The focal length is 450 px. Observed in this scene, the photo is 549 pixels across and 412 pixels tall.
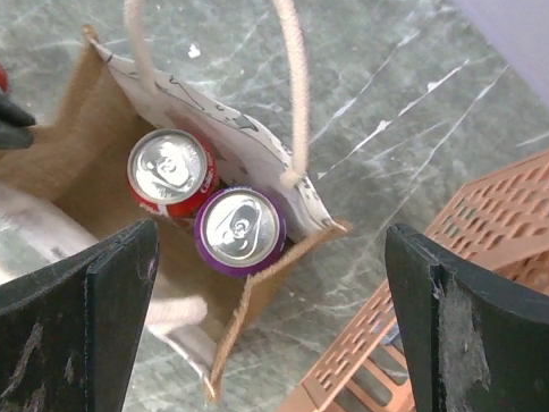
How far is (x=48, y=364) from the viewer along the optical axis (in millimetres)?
83

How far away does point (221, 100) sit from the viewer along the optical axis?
1.452 feet

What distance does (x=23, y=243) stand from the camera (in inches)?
16.09

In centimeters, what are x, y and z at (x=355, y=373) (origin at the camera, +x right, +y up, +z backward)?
(7.3, -15.1, -41.0)

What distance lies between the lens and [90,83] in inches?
11.56

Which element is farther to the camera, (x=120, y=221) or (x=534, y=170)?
(x=120, y=221)

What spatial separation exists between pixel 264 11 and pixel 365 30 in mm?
110

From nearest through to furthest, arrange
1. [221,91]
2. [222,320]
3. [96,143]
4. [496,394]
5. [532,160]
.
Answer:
[496,394]
[532,160]
[96,143]
[222,320]
[221,91]

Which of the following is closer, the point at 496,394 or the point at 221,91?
the point at 496,394

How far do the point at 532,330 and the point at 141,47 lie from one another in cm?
26.0

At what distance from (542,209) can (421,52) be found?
0.874 feet

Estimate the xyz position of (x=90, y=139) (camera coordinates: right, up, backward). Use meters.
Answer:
(-0.139, 0.051, -0.337)

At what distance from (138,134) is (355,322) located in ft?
0.88

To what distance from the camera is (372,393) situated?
1.337ft

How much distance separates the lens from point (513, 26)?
0.44 metres

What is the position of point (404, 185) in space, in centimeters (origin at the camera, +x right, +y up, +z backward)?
(13.0, 2.1, -44.2)

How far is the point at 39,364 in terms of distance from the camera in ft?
0.26

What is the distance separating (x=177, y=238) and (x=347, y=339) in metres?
0.18

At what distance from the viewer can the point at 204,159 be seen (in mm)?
315

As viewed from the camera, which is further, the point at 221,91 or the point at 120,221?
the point at 221,91

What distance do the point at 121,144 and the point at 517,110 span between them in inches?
16.16

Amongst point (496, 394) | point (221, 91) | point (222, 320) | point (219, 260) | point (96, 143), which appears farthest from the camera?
point (221, 91)

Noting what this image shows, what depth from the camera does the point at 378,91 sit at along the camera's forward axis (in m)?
0.46
